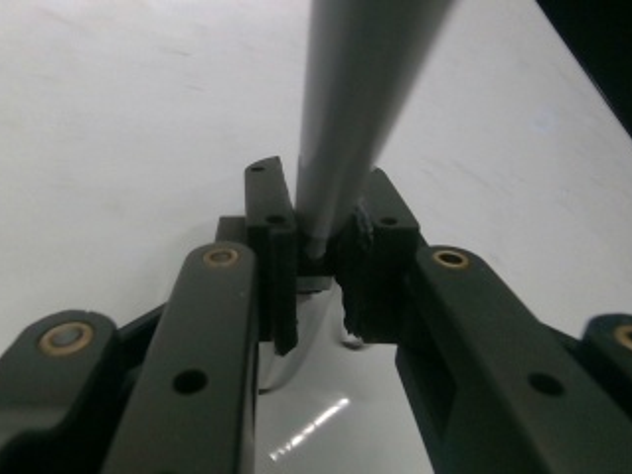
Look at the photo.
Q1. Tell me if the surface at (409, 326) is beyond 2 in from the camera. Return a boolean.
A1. true

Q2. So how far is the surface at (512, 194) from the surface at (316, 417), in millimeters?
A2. 125 mm

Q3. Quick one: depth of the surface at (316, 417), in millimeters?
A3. 107 mm

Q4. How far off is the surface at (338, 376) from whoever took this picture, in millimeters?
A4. 114 mm

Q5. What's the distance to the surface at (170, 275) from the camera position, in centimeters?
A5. 10.3 cm

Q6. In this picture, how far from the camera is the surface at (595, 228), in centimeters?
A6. 20.0 cm

